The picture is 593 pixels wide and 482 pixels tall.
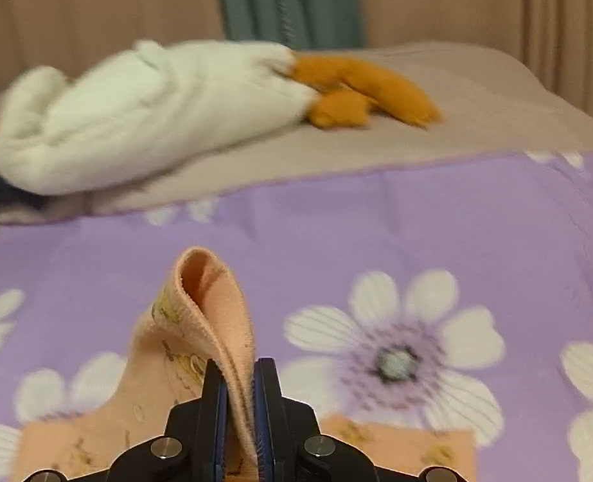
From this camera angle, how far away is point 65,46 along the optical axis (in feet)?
3.679

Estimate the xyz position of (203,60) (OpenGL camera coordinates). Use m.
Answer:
(-0.139, 0.294, -0.582)

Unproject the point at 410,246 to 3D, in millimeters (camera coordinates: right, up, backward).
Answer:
(144, -5, -489)

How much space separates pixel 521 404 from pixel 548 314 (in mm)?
128

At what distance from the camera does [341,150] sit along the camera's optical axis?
0.577m

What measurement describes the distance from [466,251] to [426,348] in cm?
15.7

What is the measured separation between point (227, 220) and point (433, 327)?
0.314 meters

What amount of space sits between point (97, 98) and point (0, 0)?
111.9 centimetres

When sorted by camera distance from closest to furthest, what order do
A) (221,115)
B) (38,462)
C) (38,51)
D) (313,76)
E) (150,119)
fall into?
(38,462) < (150,119) < (221,115) < (313,76) < (38,51)

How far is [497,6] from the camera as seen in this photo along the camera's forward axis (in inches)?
39.88

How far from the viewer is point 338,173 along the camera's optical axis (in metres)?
0.536

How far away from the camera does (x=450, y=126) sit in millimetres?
670

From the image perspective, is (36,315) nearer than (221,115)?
Yes

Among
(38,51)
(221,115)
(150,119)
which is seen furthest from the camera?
(38,51)

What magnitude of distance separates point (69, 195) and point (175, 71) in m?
0.281

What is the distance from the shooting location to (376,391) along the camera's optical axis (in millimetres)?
339

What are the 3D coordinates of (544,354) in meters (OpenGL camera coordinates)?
(0.262, -0.109, -0.342)

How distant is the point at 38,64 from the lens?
45.06 inches

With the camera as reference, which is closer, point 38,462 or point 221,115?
point 38,462

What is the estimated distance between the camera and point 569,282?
408mm

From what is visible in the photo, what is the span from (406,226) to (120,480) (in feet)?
1.582

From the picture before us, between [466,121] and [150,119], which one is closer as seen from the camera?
[150,119]

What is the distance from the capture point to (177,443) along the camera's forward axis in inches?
2.81
